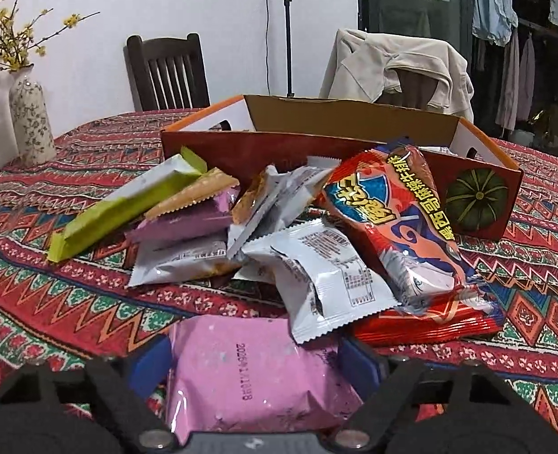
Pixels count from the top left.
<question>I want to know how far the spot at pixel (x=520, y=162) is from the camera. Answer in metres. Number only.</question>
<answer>0.489</answer>
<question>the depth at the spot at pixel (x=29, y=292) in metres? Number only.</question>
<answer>0.202</answer>
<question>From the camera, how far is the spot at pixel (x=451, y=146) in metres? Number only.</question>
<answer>0.429</answer>
